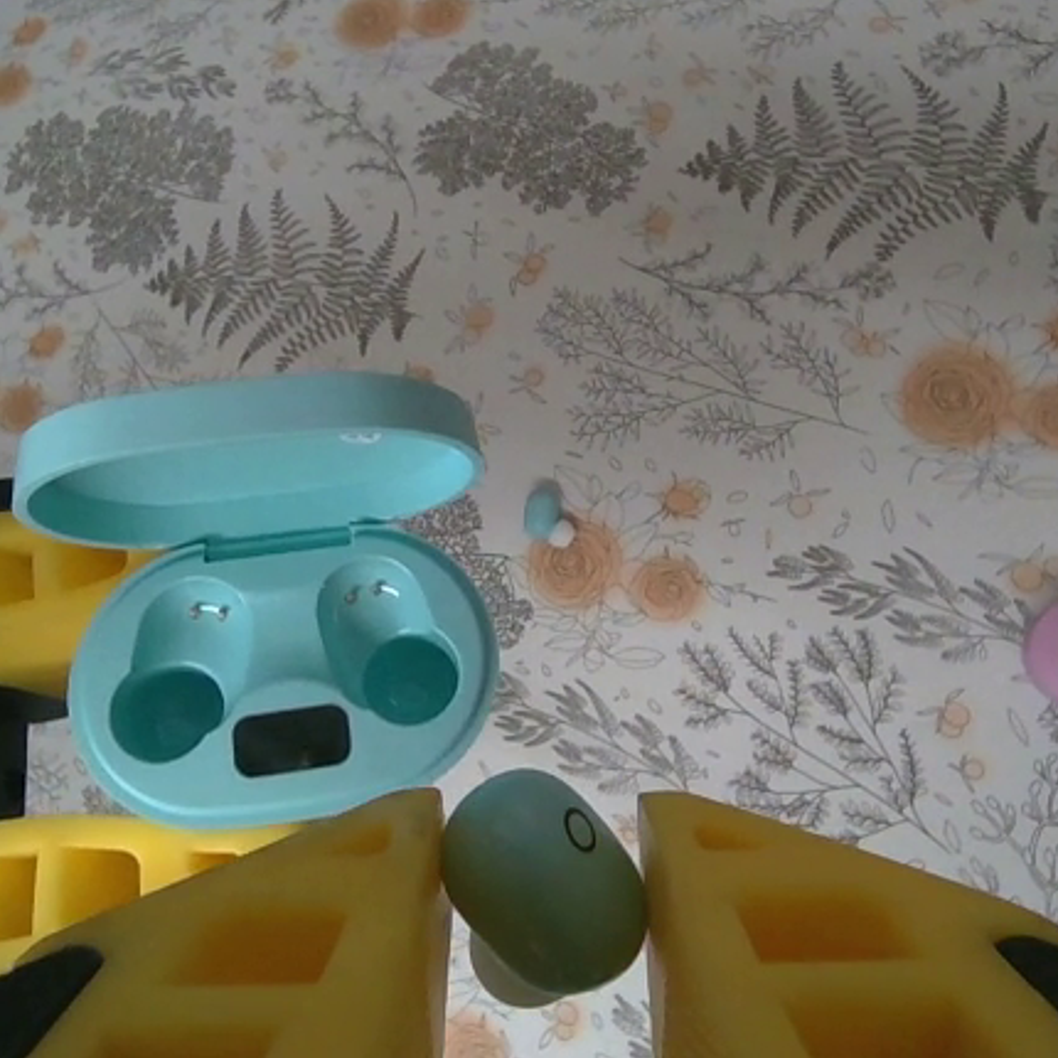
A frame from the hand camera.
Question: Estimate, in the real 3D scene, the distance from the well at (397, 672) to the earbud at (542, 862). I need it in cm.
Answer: Approximately 6.1 cm

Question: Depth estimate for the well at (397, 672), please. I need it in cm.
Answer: Approximately 14.0 cm

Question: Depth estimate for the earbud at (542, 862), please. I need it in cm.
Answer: Approximately 8.3 cm

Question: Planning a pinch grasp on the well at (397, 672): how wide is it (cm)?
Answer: Approximately 1.3 cm

